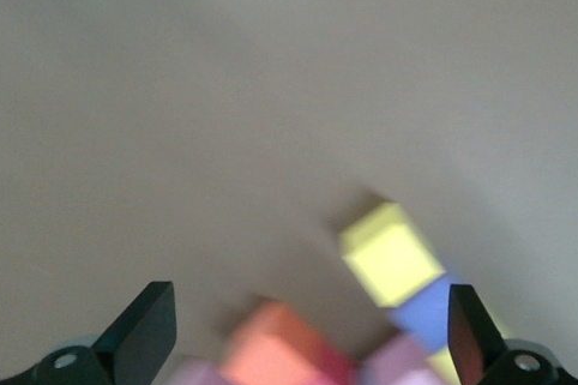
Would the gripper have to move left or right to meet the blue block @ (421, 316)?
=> In this image, the blue block @ (421, 316) sits on the gripper's right.
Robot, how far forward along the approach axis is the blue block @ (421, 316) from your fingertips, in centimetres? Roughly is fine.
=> Looking down the gripper's axis, the fingertips are behind the blue block @ (421, 316) by 26 centimetres.
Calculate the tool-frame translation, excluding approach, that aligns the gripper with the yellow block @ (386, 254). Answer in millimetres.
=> To center the yellow block @ (386, 254) on the tool axis, the gripper moves 52 millimetres right and 69 millimetres down.
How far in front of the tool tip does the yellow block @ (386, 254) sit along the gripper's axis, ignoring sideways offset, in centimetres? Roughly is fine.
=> Along where the gripper points, the separation between its tips and the yellow block @ (386, 254) is 25 centimetres.
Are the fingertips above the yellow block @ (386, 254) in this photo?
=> No.
